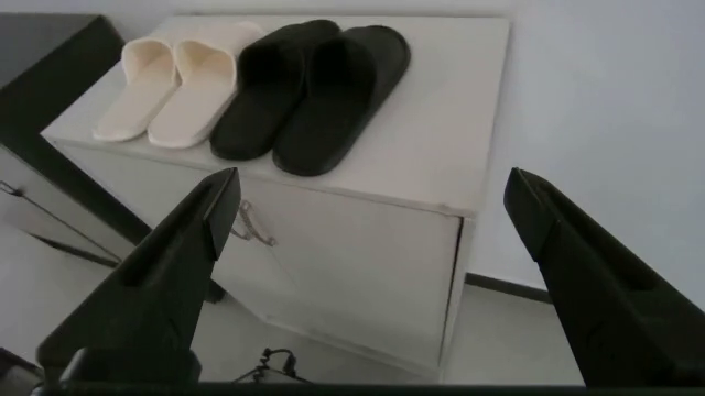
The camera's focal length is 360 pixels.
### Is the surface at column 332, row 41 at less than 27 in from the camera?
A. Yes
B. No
A

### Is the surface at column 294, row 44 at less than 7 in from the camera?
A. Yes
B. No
B

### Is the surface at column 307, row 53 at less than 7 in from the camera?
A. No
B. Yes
A

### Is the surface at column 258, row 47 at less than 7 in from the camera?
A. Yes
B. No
B

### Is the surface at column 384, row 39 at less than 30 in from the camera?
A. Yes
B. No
A

